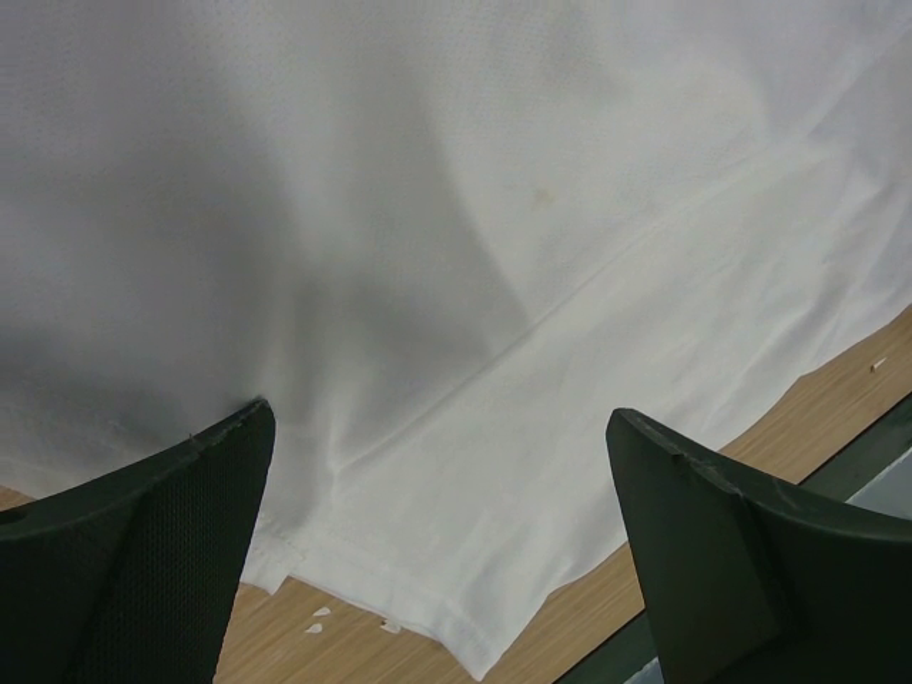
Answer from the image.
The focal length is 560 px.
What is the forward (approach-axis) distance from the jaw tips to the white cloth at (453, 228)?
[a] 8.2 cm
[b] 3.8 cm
b
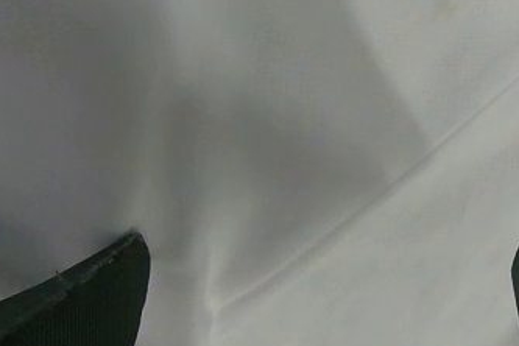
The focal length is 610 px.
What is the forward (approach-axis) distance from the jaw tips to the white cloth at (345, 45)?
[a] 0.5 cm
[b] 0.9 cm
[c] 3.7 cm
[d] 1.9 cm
c
